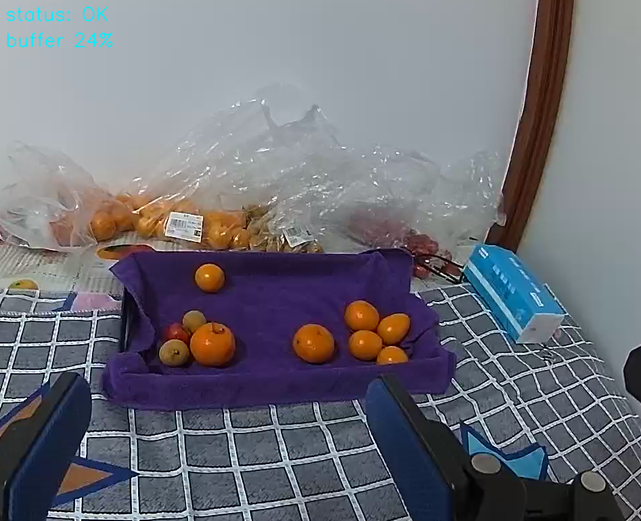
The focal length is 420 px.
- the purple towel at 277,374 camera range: 35.2 cm
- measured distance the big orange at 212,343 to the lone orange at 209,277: 12.3 cm
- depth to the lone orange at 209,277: 47.3 cm
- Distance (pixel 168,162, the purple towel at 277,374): 36.2 cm
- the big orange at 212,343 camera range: 36.8 cm
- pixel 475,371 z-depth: 44.8 cm
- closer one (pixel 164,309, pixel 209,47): Pixel 164,309
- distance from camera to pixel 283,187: 60.0 cm
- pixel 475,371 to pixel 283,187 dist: 36.2 cm
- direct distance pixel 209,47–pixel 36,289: 41.6 cm
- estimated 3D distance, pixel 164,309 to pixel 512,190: 71.0 cm
